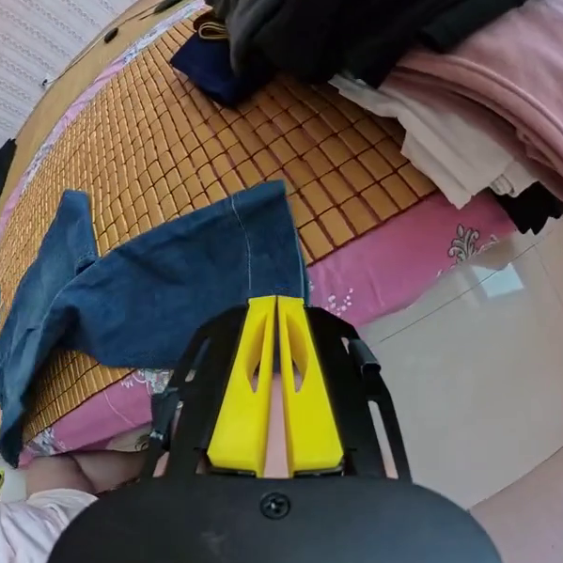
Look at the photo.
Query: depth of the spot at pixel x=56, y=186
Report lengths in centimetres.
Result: 56.8 centimetres.
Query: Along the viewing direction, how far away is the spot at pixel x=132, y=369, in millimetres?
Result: 349 millimetres.
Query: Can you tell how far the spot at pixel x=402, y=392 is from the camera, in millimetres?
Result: 723 millimetres.
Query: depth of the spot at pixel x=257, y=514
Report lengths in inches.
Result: 1.5 inches.
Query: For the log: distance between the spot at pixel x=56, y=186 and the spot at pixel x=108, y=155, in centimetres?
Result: 27.6 centimetres.
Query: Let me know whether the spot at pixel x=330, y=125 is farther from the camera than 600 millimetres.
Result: No.
